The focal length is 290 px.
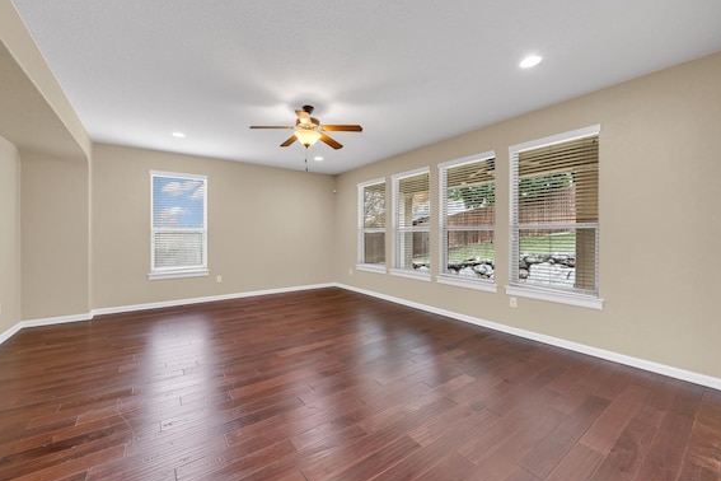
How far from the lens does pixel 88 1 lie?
1663mm

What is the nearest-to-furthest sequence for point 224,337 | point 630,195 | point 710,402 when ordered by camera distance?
point 710,402
point 630,195
point 224,337

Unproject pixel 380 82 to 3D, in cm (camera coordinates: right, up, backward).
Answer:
(18, 148, -269)

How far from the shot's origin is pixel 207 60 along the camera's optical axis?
7.42 ft

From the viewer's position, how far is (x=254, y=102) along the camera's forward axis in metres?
2.99

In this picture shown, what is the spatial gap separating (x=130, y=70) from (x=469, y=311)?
4621 mm

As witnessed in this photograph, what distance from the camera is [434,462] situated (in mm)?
1602

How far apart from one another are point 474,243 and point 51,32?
4.69 meters

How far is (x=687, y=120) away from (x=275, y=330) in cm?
456

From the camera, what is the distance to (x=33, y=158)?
3536 mm

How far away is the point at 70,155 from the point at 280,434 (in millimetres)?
4458

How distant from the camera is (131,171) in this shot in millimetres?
4425

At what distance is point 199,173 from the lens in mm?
4985

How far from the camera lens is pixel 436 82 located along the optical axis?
2.73 metres

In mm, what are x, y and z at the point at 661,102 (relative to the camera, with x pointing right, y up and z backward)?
(2635, 1215, -2666)

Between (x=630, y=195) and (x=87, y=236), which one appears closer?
(x=630, y=195)

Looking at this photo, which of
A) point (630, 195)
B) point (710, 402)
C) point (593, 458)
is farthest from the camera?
point (630, 195)

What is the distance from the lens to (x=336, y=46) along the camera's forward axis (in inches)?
84.8

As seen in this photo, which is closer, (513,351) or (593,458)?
(593,458)

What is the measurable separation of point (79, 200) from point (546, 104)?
6.09 meters

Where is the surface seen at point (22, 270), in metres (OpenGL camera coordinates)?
(-4.44, -0.39, -3.52)

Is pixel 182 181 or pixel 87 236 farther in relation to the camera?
pixel 182 181

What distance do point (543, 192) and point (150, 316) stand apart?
5606 millimetres
